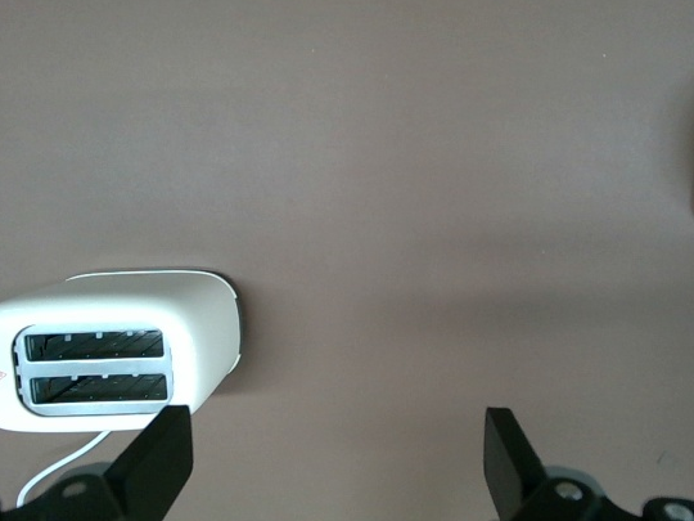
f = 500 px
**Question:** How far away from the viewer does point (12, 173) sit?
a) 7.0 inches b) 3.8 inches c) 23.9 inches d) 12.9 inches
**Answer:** c

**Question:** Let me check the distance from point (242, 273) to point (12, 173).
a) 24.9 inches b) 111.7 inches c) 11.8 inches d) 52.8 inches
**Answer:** c

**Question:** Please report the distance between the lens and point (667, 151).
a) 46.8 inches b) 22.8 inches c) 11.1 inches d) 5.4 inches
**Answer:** b

